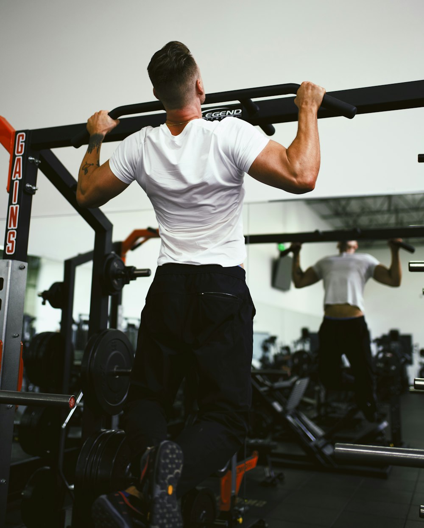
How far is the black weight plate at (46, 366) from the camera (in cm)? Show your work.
Edges: (44, 331), (44, 391)
Real span ≈ 31.0 cm
Apparent span = 391 - 331 = 60 px
Focal length ≈ 470 px
Depth = focal length · real span / apparent span = 470 · 31.0 / 60 = 242.8 cm
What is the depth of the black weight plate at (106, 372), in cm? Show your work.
Edges: (112, 329), (99, 412)
Real span ≈ 35.6 cm
Apparent span = √((112 - 99)² + (412 - 329)²) = 84 px
Depth = focal length · real span / apparent span = 470 · 35.6 / 84 = 199.2 cm
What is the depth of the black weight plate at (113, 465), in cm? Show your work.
Edges: (112, 431), (115, 490)
Real span ≈ 22.2 cm
Apparent span = √((115 - 112)² + (490 - 431)²) = 59 px
Depth = focal length · real span / apparent span = 470 · 22.2 / 59 = 176.8 cm
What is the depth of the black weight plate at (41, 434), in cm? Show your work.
Edges: (39, 407), (39, 456)
Real span ≈ 24.2 cm
Apparent span = 456 - 407 = 49 px
Depth = focal length · real span / apparent span = 470 · 24.2 / 49 = 232.1 cm
